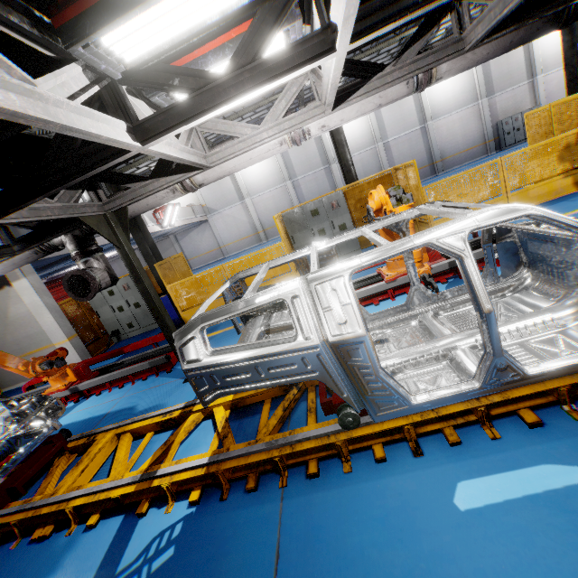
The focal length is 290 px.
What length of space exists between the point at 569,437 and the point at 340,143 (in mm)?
10046

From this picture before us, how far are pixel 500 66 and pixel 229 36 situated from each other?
28820mm

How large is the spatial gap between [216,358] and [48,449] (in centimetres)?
415

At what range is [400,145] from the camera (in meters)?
23.6

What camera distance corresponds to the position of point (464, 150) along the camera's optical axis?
922 inches

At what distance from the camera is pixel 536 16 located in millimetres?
3766

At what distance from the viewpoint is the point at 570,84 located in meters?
9.30

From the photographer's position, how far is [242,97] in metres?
2.53

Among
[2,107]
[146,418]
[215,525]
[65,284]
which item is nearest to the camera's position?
[2,107]

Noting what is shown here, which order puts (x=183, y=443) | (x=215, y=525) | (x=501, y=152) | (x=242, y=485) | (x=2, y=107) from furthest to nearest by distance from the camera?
(x=501, y=152)
(x=183, y=443)
(x=242, y=485)
(x=215, y=525)
(x=2, y=107)

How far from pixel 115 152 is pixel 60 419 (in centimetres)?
644

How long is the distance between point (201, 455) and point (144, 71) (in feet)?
12.5

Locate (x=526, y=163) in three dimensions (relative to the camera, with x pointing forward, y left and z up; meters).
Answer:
(7.41, -6.08, 3.21)

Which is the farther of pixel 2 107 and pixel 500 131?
pixel 500 131

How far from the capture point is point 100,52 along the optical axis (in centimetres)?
202

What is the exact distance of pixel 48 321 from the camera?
30.7 ft

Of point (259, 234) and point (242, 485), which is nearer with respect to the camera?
point (242, 485)

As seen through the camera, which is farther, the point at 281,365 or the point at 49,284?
the point at 49,284

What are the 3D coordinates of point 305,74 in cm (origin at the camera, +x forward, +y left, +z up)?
(417, -24, 309)

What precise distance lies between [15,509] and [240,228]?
24.5 meters

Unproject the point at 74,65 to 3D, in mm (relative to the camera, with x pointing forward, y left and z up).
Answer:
(2146, 1593, 1660)

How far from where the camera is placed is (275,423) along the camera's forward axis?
3404 mm

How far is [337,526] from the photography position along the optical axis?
2.29 meters
